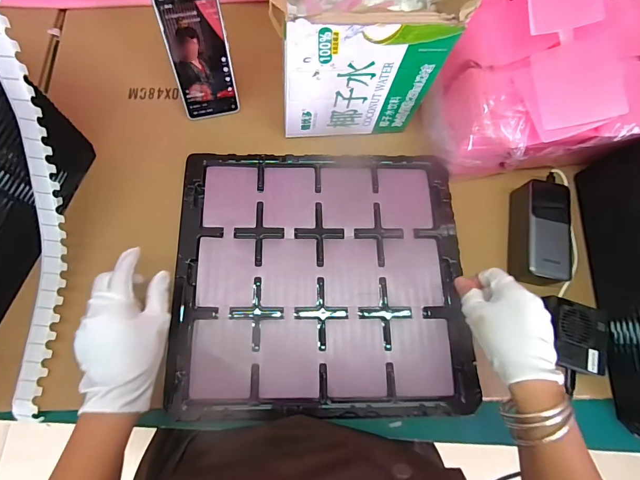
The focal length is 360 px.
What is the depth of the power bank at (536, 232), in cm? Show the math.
Endpoints: (540, 179), (540, 285)
Actual size ~ 14.0 cm
Size in the image = 285 - 179 = 106 px
Depth = focal length * actual size / size in the image = 360 * 14.0 / 106 = 47.5 cm
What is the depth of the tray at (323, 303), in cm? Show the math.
Endpoints: (166, 355), (475, 355)
Actual size ~ 40.3 cm
Size in the image = 475 - 166 = 309 px
Depth = focal length * actual size / size in the image = 360 * 40.3 / 309 = 47.0 cm
